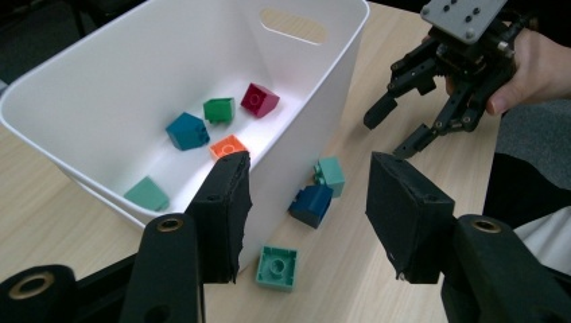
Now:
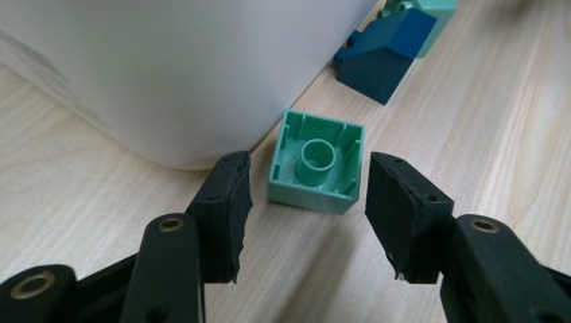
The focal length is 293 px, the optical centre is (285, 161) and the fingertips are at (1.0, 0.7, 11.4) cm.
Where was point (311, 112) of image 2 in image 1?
[275, 244]
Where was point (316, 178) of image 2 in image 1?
[276, 278]
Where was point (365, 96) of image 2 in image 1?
[306, 224]
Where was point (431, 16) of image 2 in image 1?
[330, 188]
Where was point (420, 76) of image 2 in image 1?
[337, 208]
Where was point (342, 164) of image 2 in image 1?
[291, 268]
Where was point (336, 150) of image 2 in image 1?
[285, 262]
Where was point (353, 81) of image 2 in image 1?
[300, 217]
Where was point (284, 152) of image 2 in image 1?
[263, 266]
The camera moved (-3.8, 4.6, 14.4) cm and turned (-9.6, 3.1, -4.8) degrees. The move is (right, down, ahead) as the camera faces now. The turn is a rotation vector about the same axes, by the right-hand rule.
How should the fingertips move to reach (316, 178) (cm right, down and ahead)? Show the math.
Match in image 1: (276, 278)
Lens distortion: small
Corrected for the turn = (276, 278) rotated by (9.6, -3.1, 4.8) degrees = (254, 223)
Disparity in x = 254 - 316 = -62 px
Pixels from centre = 254 - 285 = -31 px
Depth = (focal length · move right - pixels from centre · move ahead) / disparity = (293 · (-3.8) - (-31) · 14.4) / (-62) = (-1113.4 - (-446.4)) / (-62) = -667 / (-62) = 10.8 cm
Right of the camera = (x - centre x) · depth / focal length = (316 - 285) · 10.8 / 293 = 1.1 cm
Down from the camera = (y - centre y) · depth / focal length = (178 - 161) · 10.8 / 293 = 0.6 cm
From the fingertips = (right, down, depth) - fingertips = (1.1, 0.6, 10.8) - (1.0, 0.7, 11.4) = (0.1, -0.1, -0.6) cm
Between the fingers? yes
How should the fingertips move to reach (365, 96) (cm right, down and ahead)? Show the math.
Match in image 1: (306, 224)
Lens distortion: small
Corrected for the turn = (306, 224) rotated by (9.6, -3.1, 4.8) degrees = (287, 175)
Disparity in y = 175 - 96 = 79 px
Pixels from centre = 175 - 161 = 14 px
Depth = (focal length · move down - pixels from centre · move ahead) / disparity = (293 · 4.6 - 14 · 14.4) / 79 = (1347.8 - 201.6) / 79 = 1146.2 / 79 = 14.5 cm
Right of the camera = (x - centre x) · depth / focal length = (365 - 285) · 14.5 / 293 = 4.0 cm
Down from the camera = (y - centre y) · depth / focal length = (96 - 161) · 14.5 / 293 = -3.2 cm
From the fingertips = (right, down, depth) - fingertips = (4.0, -3.2, 14.5) - (1.0, 0.7, 11.4) = (3.0, -3.9, 3.1) cm
Between the fingers? no
